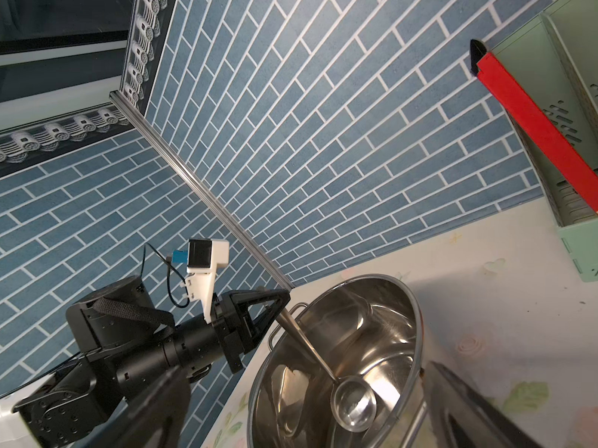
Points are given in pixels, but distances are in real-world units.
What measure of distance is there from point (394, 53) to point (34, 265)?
3.187 feet

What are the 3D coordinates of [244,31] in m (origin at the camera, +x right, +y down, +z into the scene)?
(-0.128, -0.427, 0.616)

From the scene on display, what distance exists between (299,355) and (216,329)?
8.07 inches

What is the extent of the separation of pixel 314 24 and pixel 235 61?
9.09 inches

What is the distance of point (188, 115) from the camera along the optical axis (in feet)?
2.759

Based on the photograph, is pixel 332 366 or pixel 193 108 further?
pixel 193 108

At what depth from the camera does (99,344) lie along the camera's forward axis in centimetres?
25.9

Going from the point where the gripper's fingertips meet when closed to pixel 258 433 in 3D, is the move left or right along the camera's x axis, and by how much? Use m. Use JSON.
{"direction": "left", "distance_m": 0.053}

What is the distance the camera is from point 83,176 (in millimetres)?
771

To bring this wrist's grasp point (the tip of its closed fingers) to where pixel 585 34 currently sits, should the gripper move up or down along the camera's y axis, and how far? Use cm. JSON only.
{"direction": "up", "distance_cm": 29.5}

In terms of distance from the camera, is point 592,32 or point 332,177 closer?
point 592,32

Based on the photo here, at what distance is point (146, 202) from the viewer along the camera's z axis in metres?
0.860

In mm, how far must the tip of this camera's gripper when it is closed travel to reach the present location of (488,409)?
58

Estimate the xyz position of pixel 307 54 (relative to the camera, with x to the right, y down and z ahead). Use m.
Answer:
(0.021, -0.358, 0.584)

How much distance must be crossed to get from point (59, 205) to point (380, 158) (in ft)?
2.928

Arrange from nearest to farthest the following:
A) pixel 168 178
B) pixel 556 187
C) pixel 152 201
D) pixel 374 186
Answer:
pixel 556 187 < pixel 374 186 < pixel 152 201 < pixel 168 178

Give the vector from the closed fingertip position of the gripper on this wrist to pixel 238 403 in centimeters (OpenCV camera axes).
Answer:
(-17.6, 43.3, 62.1)

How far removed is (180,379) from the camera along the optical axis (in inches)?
3.46

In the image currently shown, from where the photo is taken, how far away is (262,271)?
1055mm

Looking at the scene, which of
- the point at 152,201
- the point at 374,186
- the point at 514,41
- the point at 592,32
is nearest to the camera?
the point at 592,32

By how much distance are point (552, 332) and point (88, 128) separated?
119.2 cm

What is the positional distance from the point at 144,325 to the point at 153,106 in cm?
84.2

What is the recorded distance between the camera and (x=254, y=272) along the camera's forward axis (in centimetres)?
103.0

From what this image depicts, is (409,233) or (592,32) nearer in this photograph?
(592,32)

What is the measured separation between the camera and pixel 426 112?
1.806 ft

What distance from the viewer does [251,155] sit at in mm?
817

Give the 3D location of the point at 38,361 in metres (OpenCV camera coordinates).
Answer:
(-0.615, 0.303, 0.585)
